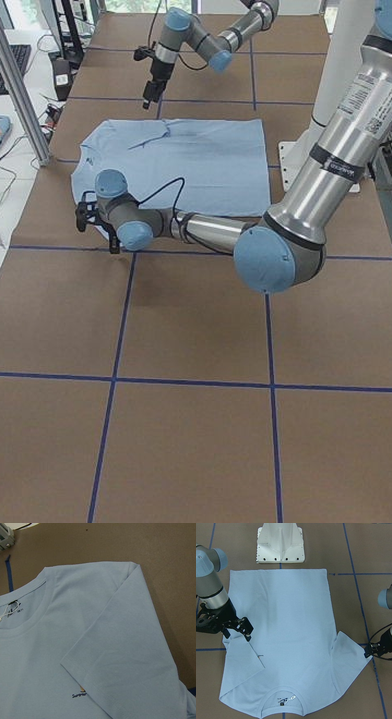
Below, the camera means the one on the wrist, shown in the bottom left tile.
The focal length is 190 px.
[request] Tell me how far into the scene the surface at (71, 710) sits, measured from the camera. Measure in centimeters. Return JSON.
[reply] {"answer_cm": 28.1}
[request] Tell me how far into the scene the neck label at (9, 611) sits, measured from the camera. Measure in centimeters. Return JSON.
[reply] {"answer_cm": 36.5}
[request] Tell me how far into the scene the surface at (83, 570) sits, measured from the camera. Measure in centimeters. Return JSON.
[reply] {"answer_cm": 34.4}
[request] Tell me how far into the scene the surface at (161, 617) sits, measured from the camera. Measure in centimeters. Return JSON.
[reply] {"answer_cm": 28.5}
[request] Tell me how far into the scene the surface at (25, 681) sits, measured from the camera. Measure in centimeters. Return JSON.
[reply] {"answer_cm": 31.4}
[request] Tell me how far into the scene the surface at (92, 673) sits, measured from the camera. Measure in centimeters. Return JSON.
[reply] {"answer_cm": 28.5}
